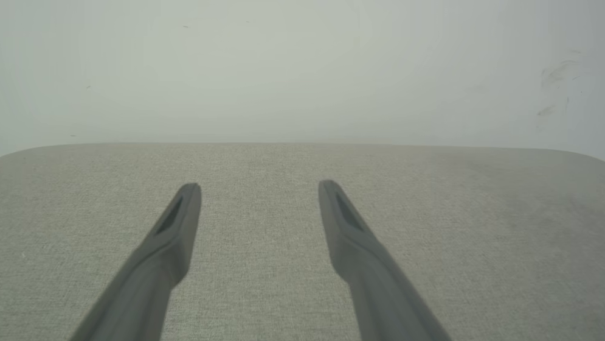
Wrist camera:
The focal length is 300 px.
Okay, point column 5, row 5 versus point column 520, row 70: which one's closer to the camera? Answer in a sentence. Answer: Of the two, point column 5, row 5 and point column 520, row 70, the one nearest the camera is point column 5, row 5.
Where along the depth axis is point column 582, row 71, counting from the camera? Answer in a sentence. Answer: The distance from the camera to point column 582, row 71 is 29.1 in.
Point column 23, row 200 — depth? Answer in a sentence. Answer: The range from the camera to point column 23, row 200 is 12.2 in.
For this image, determine the depth of point column 338, row 323. Answer in a sentence. Answer: Relative to the camera, point column 338, row 323 sits at a depth of 9.0 in.
Check whether point column 221, row 137 lies at a greater depth than point column 169, row 41. (Y/N) Answer: Y
Distance from point column 23, row 200 to point column 5, row 5? Reply in plain English. Answer: Straight-line distance, point column 5, row 5 to point column 23, row 200: 17.8 in.
Give the 3D distance separating point column 338, row 323 and point column 221, row 137. Answer in a sentence. Answer: The actual distance between point column 338, row 323 and point column 221, row 137 is close to 21.3 in.
Distance of point column 582, row 71 relative to point column 169, row 41? Answer in a sentence. Answer: Point column 169, row 41 and point column 582, row 71 are 37.2 in apart.
